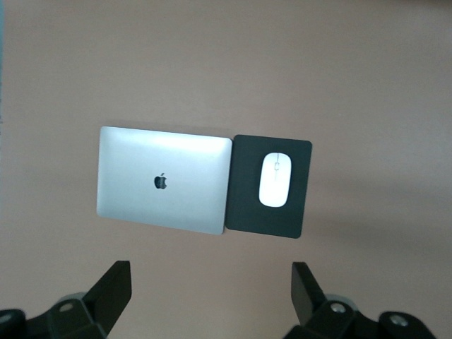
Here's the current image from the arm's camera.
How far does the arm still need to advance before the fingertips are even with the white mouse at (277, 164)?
The white mouse at (277, 164) is 15.8 inches ahead.
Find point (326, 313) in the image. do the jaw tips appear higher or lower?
In the image, the jaw tips appear higher than point (326, 313).
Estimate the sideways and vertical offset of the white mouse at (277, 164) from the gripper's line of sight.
Correction is 4.3 inches to the right and 1.7 inches up.
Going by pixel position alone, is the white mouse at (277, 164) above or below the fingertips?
In the 2D image, the white mouse at (277, 164) is above the fingertips.
